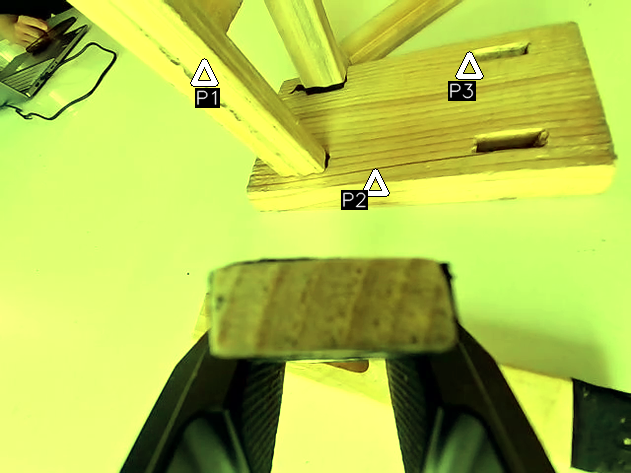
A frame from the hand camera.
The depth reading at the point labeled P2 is 0.203 m.
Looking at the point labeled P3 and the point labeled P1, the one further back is the point labeled P3.
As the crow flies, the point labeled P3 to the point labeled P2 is 0.110 m.
